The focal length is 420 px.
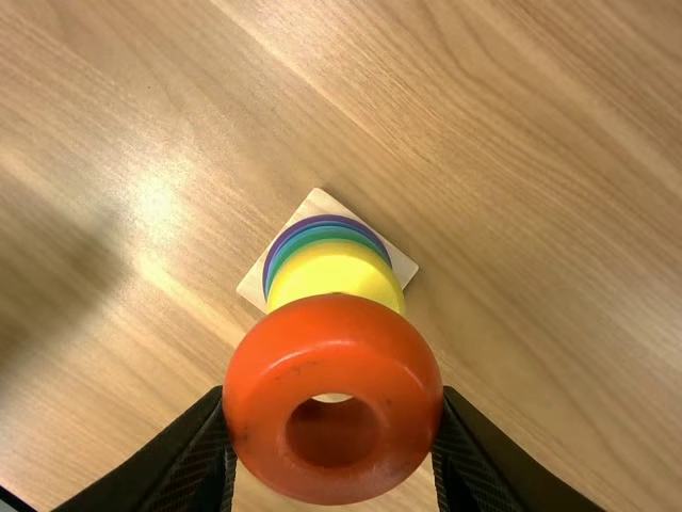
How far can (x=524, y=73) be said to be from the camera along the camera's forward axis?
27.4 cm

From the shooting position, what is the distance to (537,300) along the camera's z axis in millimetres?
288

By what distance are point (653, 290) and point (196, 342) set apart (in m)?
0.32

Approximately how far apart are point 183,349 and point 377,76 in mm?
223

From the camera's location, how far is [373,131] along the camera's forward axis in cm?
27.3

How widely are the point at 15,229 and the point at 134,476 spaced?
11.02 inches

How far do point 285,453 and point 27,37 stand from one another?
1.009 feet

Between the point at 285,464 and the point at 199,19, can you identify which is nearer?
the point at 285,464

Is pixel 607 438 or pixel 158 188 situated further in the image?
pixel 607 438

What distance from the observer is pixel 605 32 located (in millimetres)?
275

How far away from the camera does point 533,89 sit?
276mm

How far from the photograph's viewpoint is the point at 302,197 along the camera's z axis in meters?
0.27

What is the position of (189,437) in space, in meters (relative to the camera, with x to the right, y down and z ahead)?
(-0.024, 0.030, 0.068)

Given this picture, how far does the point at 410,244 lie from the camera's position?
280 mm

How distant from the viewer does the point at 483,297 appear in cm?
28.6

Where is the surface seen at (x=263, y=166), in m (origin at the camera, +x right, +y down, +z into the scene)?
(-0.046, -0.060, 0.271)

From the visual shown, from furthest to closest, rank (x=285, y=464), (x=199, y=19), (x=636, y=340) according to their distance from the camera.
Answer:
1. (x=636, y=340)
2. (x=199, y=19)
3. (x=285, y=464)

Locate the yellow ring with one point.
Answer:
[336, 268]
